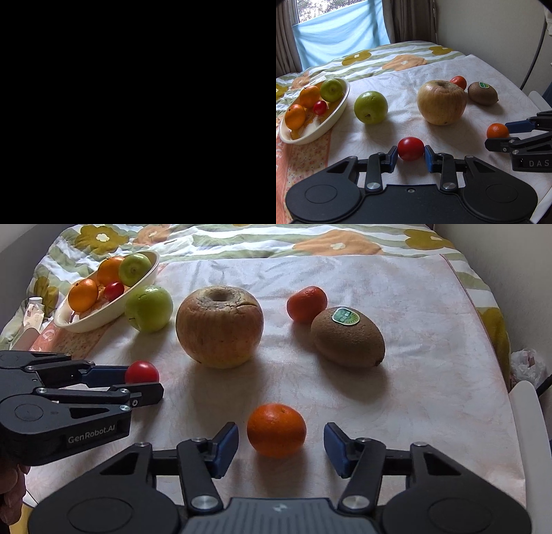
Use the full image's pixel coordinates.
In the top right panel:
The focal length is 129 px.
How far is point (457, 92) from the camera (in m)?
0.159
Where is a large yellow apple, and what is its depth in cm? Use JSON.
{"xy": [442, 102], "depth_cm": 15.8}
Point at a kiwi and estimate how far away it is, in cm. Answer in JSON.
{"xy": [482, 93], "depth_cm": 20.7}
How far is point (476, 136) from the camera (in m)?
0.180
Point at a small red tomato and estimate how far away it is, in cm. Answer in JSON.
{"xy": [411, 148], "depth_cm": 14.2}
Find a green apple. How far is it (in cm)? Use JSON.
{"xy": [370, 107], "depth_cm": 17.9}
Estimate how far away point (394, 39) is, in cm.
126.7
